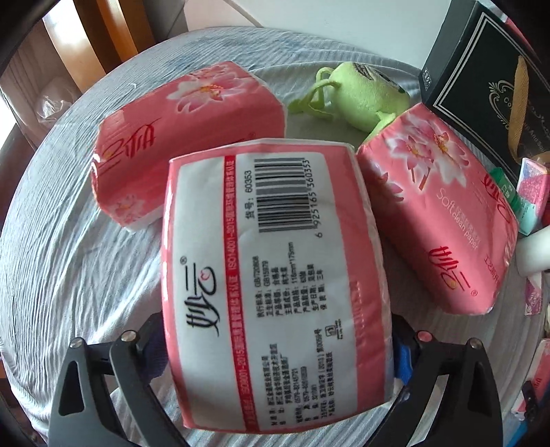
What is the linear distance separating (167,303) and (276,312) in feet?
0.132

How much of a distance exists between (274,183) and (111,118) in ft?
0.415

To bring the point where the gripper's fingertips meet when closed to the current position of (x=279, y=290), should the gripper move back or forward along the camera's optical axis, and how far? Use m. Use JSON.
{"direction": "back", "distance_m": 0.061}

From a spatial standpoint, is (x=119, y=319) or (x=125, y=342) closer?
(x=125, y=342)

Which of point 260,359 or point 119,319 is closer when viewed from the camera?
point 260,359

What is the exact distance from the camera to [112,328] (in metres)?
0.099

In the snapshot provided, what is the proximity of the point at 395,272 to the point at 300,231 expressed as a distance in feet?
0.267

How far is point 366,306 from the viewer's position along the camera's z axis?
6.8 centimetres

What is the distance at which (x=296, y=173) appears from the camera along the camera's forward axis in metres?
0.082

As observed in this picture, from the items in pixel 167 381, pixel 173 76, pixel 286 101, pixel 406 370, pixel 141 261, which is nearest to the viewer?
pixel 406 370

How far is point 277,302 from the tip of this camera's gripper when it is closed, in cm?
6.3

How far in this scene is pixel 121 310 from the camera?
0.105 m

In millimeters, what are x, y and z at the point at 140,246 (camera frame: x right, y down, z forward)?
(-90, 9, 120)

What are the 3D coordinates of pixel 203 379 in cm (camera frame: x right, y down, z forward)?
(-2.5, 5.2, 5.9)

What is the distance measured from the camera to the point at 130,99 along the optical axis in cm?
17.7

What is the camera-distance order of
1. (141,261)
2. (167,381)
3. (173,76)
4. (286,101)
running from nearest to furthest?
(167,381) < (141,261) < (286,101) < (173,76)

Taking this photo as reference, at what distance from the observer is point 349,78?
11.0 centimetres

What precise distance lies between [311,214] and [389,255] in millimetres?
74

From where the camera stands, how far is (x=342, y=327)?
0.217 ft

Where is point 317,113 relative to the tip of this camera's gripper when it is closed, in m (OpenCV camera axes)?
(0.035, -0.130, 0.017)

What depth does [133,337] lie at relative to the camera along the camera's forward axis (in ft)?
0.212

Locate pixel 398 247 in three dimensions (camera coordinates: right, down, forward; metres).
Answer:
(0.073, 0.008, 0.110)

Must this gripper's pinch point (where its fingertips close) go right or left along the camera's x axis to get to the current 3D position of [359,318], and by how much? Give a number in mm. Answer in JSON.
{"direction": "right", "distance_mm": 31}

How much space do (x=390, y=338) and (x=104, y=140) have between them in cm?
17.8

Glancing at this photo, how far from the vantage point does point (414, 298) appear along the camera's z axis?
4.33 inches

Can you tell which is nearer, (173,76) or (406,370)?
(406,370)

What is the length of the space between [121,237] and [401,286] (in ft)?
0.631
